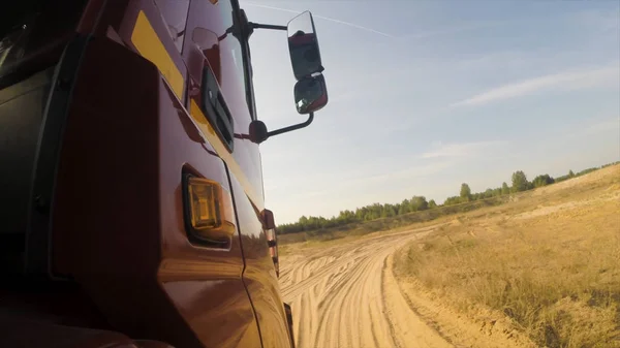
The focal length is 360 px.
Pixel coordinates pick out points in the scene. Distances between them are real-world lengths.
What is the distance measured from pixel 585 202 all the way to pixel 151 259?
24.2m

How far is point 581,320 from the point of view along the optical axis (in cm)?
423

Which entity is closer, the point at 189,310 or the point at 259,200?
the point at 189,310

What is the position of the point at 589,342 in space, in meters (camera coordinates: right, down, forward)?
(2.95, 1.78, 3.79)

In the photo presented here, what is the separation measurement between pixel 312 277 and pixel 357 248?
7869 mm

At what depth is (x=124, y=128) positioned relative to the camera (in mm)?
645

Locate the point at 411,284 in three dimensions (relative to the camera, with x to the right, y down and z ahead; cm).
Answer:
(217, 236, 765)

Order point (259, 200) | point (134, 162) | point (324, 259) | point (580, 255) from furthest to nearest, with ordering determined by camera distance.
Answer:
point (324, 259) → point (580, 255) → point (259, 200) → point (134, 162)

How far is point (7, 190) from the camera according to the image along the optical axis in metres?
0.76

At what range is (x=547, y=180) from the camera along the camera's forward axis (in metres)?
51.9

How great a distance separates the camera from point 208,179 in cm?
86

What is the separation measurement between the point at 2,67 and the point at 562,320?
5.51 meters

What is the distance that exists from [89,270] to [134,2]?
25.2 inches

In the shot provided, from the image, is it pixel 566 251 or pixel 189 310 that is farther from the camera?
pixel 566 251

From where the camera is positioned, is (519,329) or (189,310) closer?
(189,310)

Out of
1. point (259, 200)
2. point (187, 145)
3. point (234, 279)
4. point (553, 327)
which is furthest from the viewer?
point (553, 327)

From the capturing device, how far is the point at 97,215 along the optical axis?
0.59m

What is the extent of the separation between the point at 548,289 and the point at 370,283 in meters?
4.36

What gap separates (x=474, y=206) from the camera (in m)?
40.4

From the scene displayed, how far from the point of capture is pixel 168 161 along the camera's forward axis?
673 millimetres

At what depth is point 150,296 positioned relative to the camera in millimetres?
601

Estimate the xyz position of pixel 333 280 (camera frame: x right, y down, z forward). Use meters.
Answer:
(0.65, 2.96, 9.99)

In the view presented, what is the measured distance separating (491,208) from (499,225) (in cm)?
1991
